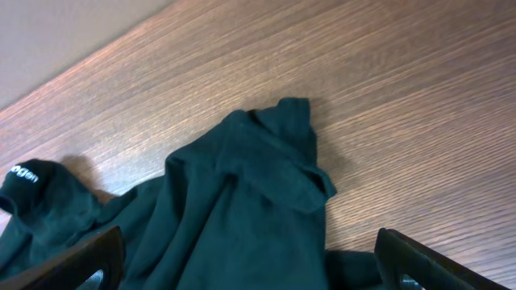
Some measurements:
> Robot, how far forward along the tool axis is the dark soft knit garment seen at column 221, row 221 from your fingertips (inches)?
5.0 inches.
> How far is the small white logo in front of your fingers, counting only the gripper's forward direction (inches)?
6.8 inches.
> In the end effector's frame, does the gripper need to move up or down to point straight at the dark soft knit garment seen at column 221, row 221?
Down.
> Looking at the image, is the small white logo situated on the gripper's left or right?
Left.
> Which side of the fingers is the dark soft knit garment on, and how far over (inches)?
Left 1.3 inches.
